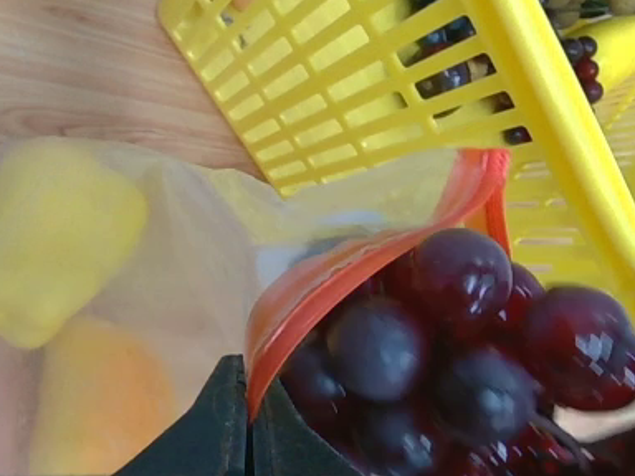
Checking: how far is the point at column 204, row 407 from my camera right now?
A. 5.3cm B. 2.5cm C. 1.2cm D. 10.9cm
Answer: D
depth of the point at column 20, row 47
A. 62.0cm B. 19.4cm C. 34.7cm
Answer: C
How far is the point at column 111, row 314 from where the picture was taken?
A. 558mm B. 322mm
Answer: B
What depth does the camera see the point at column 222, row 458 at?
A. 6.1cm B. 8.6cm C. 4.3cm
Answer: B
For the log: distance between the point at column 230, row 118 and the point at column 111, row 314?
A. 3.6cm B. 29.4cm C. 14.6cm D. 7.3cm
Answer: C
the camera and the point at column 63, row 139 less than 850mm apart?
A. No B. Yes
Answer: B
